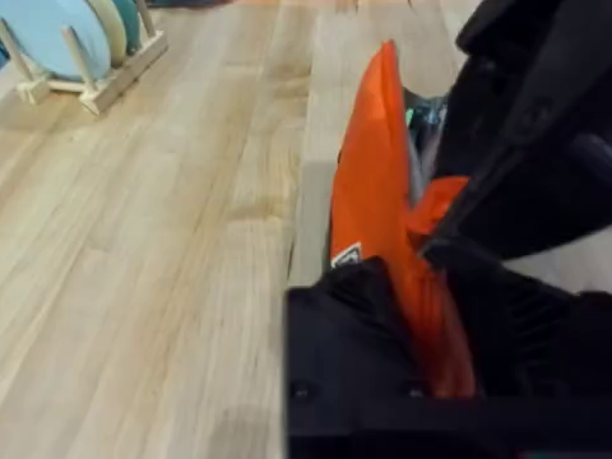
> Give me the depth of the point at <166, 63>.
About 0.466 m
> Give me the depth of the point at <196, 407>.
About 0.227 m
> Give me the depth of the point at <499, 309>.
About 0.141 m
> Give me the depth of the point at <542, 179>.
About 0.089 m
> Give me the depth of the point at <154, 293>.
About 0.275 m
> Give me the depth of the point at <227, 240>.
About 0.300 m
